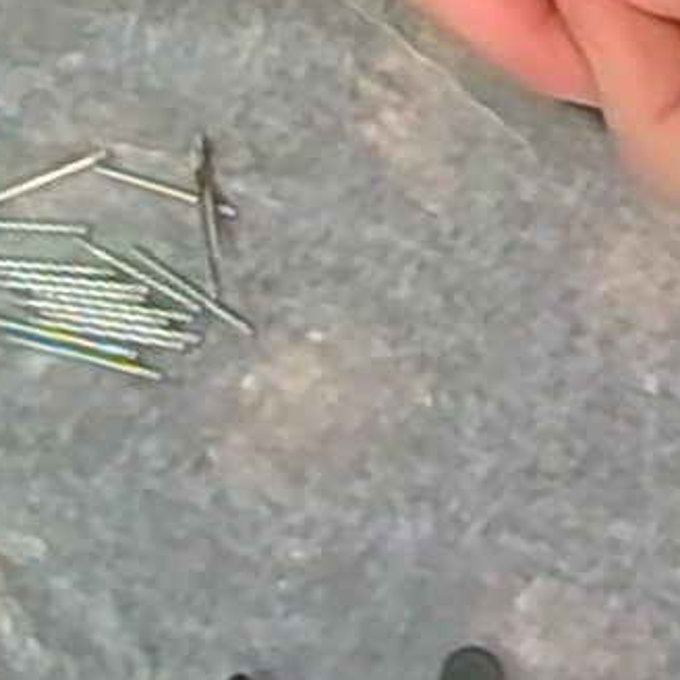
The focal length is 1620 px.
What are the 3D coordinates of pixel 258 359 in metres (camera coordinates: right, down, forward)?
(-0.012, 0.003, 0.250)

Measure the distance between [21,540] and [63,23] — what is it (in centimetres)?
8.8

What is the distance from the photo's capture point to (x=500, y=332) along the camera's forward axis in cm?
24.6

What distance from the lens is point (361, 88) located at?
26.6cm

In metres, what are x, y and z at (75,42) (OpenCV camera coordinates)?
(-0.044, -0.049, 0.274)

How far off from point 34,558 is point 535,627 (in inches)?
2.92

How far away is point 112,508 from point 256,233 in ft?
0.16

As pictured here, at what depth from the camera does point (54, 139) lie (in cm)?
26.9

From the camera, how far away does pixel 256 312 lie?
0.830ft

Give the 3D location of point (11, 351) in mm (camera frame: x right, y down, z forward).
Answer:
(-50, 2, 254)

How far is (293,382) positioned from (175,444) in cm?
2.0

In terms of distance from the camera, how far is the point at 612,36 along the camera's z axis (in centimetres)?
23.3

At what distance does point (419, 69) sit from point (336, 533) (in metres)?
0.08

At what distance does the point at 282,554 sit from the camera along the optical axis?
0.24 metres

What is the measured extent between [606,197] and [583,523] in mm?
53

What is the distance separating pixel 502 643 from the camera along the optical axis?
0.23 m

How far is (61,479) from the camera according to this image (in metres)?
0.24

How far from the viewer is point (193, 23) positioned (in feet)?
0.89
